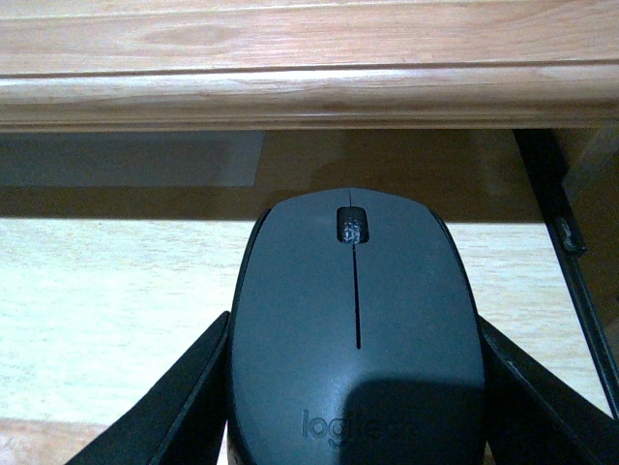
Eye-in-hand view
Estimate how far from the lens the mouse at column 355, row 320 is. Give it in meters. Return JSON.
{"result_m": 0.083}

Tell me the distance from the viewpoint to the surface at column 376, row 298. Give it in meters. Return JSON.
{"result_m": 0.086}

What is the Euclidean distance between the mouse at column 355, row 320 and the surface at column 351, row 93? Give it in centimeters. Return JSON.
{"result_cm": 7.7}

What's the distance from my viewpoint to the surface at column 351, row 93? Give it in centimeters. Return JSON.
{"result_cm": 12.4}

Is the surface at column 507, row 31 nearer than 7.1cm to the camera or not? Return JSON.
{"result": false}

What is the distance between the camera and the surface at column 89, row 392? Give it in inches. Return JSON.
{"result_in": 5.9}

